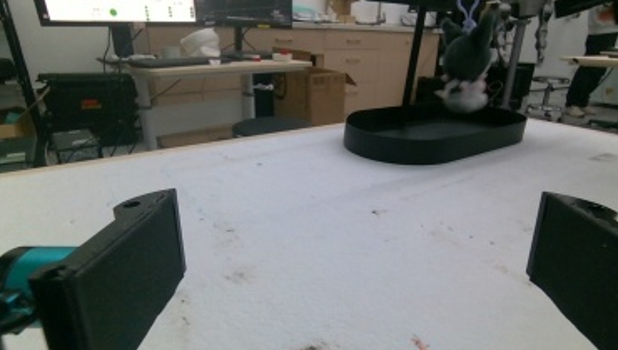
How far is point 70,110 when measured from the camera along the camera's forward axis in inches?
91.98

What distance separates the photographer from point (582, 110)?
3.52m

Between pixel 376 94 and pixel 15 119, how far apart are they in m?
2.54

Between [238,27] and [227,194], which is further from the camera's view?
[238,27]

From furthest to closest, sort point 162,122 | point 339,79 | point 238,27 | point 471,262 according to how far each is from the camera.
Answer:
point 339,79 → point 238,27 → point 162,122 → point 471,262

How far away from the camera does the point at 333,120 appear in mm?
2453

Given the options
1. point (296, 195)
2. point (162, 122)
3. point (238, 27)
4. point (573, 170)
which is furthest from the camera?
point (238, 27)

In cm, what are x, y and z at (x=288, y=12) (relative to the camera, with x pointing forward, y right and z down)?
(197.7, -11.1, -87.6)

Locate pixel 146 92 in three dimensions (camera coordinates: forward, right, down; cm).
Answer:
(167.1, -73.7, -37.4)

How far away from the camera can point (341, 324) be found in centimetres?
18.0

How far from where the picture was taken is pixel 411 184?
0.35m

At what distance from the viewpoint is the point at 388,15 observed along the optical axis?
129.65 inches

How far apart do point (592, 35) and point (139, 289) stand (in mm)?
4690

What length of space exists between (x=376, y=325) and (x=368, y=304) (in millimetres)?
16

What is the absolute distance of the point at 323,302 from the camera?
19.5cm

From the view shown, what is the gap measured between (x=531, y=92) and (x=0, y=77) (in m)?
4.41

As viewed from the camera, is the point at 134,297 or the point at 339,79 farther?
the point at 339,79

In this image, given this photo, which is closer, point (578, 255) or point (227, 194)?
point (578, 255)

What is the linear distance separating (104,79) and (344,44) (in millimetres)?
1716

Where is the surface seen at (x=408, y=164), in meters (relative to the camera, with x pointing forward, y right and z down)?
(0.401, 0.111, -0.012)

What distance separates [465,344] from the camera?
6.59 inches

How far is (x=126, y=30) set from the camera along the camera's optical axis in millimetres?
1597

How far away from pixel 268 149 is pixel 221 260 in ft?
0.77
